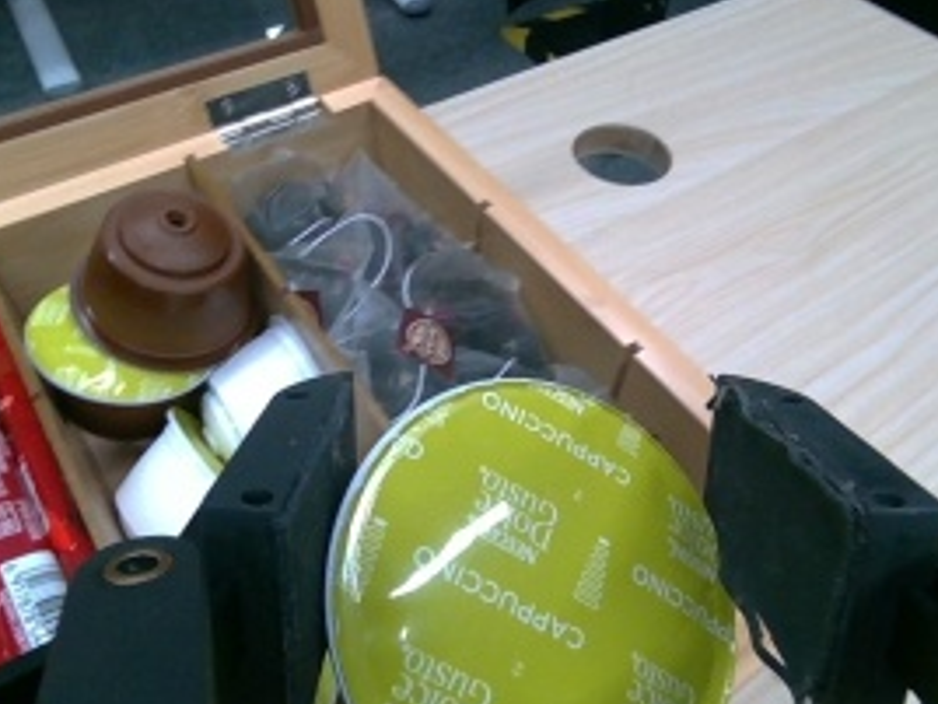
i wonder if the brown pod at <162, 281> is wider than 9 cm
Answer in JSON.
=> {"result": false}
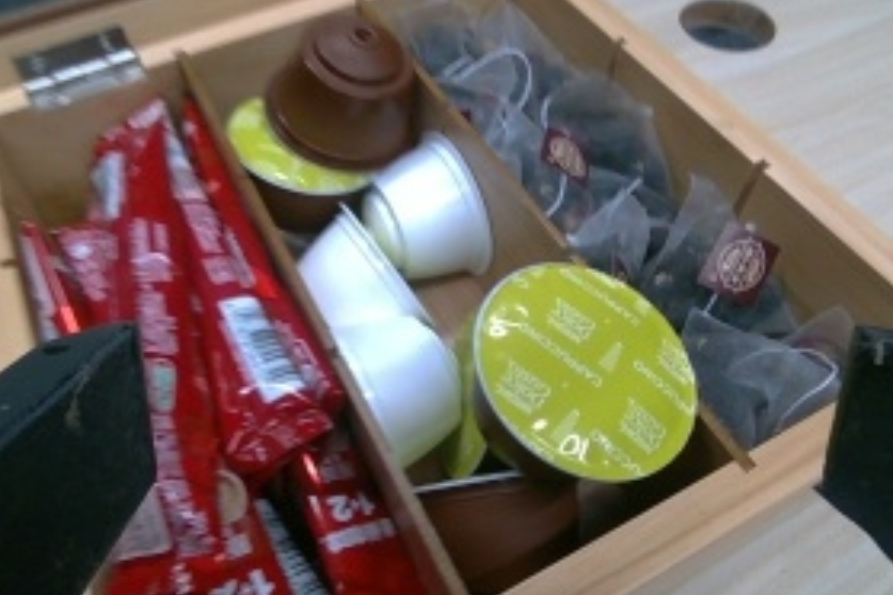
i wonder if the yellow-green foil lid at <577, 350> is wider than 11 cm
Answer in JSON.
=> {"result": false}
